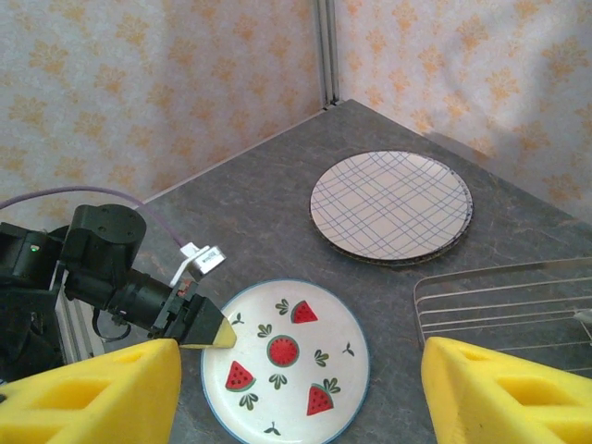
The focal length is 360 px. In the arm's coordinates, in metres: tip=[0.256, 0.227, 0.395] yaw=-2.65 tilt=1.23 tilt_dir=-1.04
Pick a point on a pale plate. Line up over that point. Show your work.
Pale plate: pixel (268, 412)
Going straight down, the gripper lands: below the image
Offset right in the image ≈ -0.080 m
Offset up in the image ≈ 0.092 m
Image right, in the arm's axes = (cos(yaw), sin(yaw)) = (cos(-2.65), sin(-2.65)) = (-0.882, -0.472)
Image up, in the arm's axes = (-sin(yaw), cos(yaw)) = (0.472, -0.882)
Move = offset right × image right + offset up × image up = -0.080 × (-0.882, -0.472) + 0.092 × (0.472, -0.882) = (0.114, -0.043) m
Target = tip + move = (0.256, 0.227) + (0.114, -0.043) = (0.370, 0.184) m
Length of the move = √(0.114² + (-0.043)²) = 0.122 m
Lined up before moving (within 0.02 m)? 0.122 ≥ 0.02, so no
